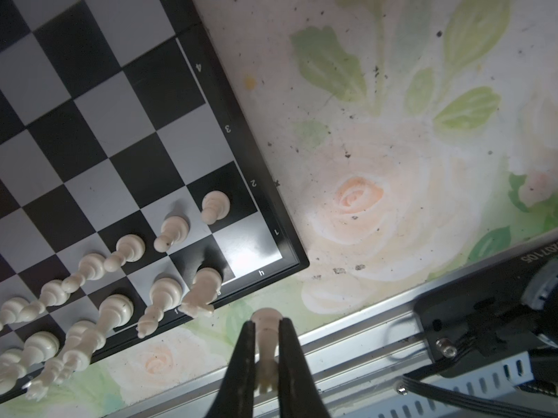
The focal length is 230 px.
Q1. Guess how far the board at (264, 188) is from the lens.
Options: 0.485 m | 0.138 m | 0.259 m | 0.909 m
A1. 0.138 m

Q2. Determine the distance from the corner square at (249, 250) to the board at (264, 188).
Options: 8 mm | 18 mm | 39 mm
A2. 39 mm

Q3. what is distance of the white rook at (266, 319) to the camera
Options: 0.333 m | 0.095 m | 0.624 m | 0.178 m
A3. 0.095 m

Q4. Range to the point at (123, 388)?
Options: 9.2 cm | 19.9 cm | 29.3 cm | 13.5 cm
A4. 19.9 cm

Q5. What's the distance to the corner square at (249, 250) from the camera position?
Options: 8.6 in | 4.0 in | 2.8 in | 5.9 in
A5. 5.9 in

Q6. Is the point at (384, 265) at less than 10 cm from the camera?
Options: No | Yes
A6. No

